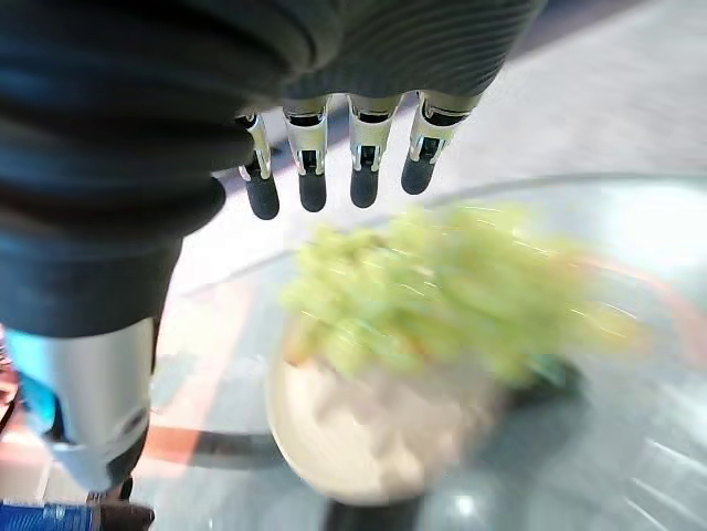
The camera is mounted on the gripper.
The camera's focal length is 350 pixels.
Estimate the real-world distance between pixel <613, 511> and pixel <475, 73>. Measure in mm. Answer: 200
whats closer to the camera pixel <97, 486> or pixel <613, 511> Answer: pixel <97, 486>
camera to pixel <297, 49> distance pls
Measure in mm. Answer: 62
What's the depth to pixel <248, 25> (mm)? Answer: 52
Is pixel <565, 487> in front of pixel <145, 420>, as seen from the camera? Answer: no
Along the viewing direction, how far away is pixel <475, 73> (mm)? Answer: 90
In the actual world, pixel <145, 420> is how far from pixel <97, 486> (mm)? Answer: 20
